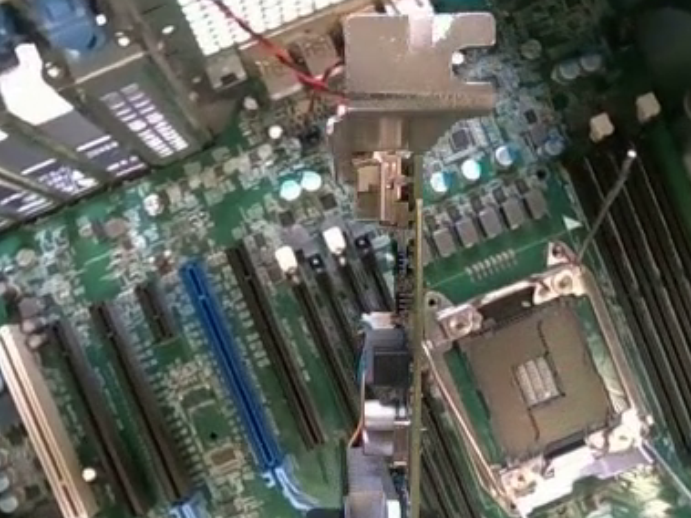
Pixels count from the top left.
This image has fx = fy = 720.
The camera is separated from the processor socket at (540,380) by 30.0cm.
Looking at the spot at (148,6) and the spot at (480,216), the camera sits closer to the spot at (148,6).
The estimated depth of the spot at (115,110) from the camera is 22.2cm.
